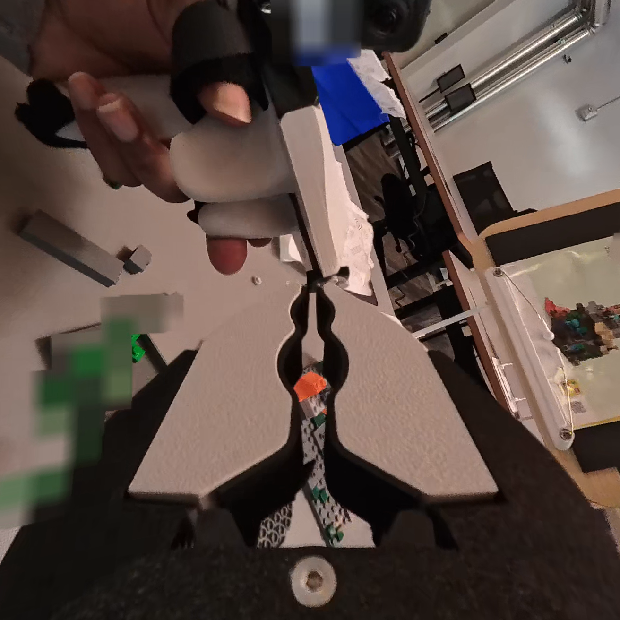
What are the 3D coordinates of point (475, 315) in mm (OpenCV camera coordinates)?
(708, 27, 1615)

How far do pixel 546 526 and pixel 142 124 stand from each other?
18.0cm

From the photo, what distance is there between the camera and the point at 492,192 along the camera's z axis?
2441mm

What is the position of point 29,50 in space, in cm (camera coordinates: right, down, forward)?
(-11.5, -10.7, 15.9)

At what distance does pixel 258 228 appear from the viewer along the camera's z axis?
0.17m

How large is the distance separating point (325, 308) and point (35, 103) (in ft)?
0.52

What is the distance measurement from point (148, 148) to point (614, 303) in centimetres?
49.7

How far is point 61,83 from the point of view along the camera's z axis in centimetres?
16.6

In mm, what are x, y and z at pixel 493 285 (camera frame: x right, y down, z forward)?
(223, -29, 459)

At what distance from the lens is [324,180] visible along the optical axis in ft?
0.42

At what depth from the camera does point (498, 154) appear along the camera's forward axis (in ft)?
14.86

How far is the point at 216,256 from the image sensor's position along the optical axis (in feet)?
0.55

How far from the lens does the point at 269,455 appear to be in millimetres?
69

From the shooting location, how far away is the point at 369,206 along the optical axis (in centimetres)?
343.3

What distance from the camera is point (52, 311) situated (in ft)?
0.63

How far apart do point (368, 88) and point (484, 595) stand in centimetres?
66.1
